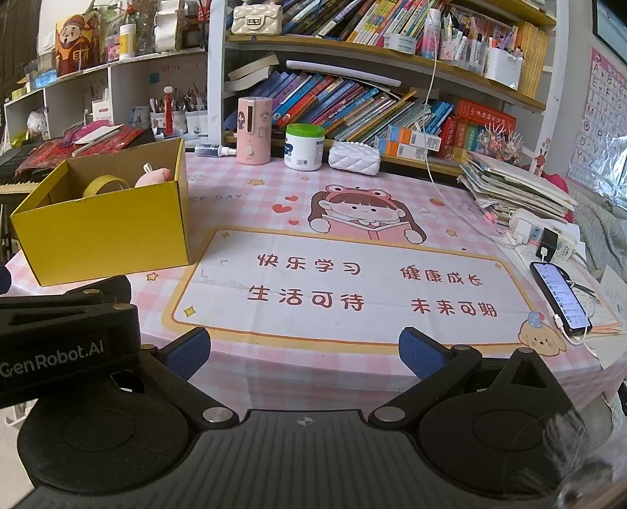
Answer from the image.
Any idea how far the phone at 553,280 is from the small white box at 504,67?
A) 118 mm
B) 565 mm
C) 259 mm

B) 565 mm

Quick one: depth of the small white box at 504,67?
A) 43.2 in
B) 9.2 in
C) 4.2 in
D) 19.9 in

D) 19.9 in

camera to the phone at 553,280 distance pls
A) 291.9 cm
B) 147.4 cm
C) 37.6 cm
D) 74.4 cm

C) 37.6 cm

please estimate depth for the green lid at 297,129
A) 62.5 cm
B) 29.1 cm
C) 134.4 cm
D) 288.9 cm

A) 62.5 cm

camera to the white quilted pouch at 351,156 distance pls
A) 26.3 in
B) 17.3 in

A) 26.3 in

